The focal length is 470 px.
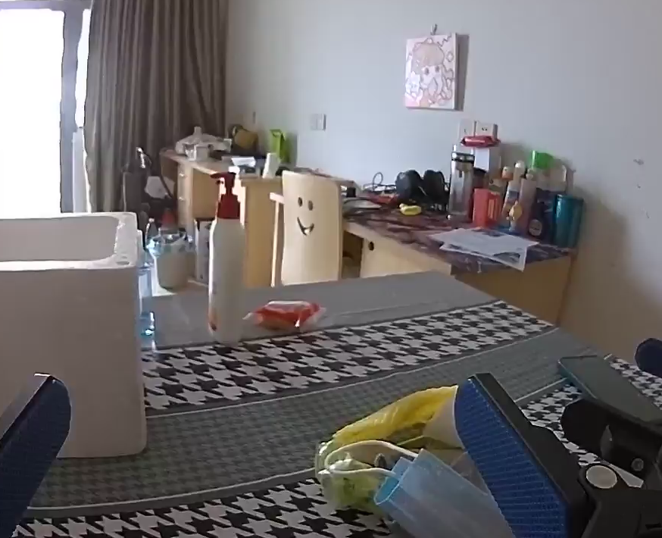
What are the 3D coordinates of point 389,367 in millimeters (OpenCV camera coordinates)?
(69, 112, 527)

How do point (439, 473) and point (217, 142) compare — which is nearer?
point (439, 473)

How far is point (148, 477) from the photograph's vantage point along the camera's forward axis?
0.309 meters

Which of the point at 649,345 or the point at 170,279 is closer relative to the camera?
the point at 649,345

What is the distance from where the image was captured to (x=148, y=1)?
126.51 inches

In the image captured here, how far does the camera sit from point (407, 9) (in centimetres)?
177.4

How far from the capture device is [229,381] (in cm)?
46.3

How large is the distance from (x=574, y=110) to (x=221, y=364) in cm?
128.2

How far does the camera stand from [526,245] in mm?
1192

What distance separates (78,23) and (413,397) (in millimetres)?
4073

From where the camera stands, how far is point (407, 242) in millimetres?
1124

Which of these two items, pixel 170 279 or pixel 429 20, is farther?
pixel 170 279

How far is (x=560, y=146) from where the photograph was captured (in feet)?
4.258

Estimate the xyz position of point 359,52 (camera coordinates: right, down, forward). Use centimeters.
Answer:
(16.4, -104.4, 210.4)

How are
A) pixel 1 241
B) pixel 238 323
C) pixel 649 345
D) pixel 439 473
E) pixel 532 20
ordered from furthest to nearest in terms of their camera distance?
1. pixel 532 20
2. pixel 238 323
3. pixel 1 241
4. pixel 439 473
5. pixel 649 345

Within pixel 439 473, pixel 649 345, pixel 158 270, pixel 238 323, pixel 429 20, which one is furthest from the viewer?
pixel 158 270

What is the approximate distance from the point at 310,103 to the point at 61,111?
2.233 metres

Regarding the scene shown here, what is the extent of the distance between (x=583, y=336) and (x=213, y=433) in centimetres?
125.8

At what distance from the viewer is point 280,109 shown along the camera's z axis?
2.908 metres

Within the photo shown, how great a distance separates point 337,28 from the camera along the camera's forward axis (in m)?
2.238

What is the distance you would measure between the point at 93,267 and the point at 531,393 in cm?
46.0

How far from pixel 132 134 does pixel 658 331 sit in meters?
3.728

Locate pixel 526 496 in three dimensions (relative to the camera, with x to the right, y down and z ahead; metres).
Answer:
(0.040, 0.045, 0.080)
